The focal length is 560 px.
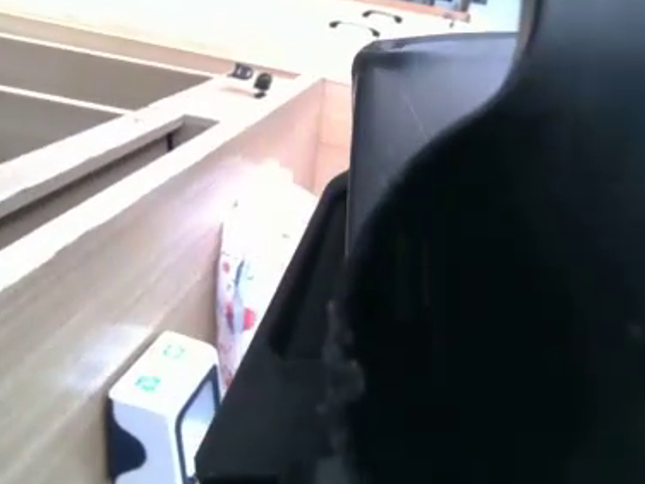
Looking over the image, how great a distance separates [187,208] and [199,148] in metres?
0.067

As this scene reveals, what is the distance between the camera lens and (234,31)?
1277mm

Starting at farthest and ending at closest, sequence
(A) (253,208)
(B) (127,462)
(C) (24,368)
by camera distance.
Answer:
(A) (253,208) > (B) (127,462) > (C) (24,368)

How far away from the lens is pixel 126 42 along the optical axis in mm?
1061

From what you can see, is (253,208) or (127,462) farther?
(253,208)

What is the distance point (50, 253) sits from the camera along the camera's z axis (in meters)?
0.376

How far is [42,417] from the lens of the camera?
0.408 meters

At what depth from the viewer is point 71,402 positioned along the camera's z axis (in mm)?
439

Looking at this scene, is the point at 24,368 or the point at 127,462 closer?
the point at 24,368

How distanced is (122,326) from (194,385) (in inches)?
3.18

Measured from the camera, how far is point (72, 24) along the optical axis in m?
1.098

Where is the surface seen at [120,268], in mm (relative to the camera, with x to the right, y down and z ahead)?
(-153, 20, 462)

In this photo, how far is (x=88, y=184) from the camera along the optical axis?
569 millimetres

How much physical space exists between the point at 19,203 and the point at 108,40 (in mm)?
685

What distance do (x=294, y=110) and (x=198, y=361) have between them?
448 mm

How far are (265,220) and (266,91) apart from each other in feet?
0.951

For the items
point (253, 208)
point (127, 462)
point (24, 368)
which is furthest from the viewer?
point (253, 208)

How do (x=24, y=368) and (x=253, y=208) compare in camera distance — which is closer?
(x=24, y=368)

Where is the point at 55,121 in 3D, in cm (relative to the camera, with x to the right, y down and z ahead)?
(-34.5, -16.0, 78.4)

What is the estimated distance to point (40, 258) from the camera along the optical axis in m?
0.368

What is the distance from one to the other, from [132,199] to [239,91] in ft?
1.469

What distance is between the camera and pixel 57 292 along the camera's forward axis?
39.0 centimetres

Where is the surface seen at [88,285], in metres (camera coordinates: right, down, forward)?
(-0.162, 0.030, 0.423)
